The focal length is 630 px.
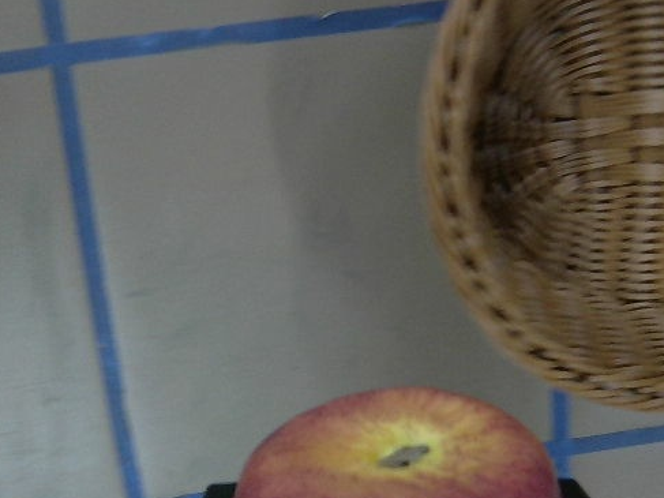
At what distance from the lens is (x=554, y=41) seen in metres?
0.308

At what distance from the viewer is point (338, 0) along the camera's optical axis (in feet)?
1.008

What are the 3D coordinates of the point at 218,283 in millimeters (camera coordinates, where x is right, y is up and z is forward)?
(-58, -17, 323)

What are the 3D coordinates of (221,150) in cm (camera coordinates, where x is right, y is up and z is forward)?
(-5.4, 4.8, 31.4)

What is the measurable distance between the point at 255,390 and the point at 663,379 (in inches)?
7.68

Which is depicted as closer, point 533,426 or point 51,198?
point 51,198

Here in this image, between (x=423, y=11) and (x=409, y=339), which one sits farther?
(x=409, y=339)

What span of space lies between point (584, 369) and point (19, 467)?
287 mm

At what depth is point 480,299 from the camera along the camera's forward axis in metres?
0.260

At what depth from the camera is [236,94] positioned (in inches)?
12.23

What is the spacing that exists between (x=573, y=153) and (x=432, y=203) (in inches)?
4.02

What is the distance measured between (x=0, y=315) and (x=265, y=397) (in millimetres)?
139

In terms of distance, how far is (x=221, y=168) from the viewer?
315 mm

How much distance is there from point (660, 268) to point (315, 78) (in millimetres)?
199

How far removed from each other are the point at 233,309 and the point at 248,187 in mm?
63

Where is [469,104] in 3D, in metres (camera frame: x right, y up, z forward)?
(0.056, 0.059, 0.260)

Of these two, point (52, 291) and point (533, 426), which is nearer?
point (52, 291)

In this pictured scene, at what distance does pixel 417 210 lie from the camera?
12.73 inches

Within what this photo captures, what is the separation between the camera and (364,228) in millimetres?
323

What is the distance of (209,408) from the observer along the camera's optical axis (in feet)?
1.092

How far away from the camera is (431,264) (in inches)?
12.90
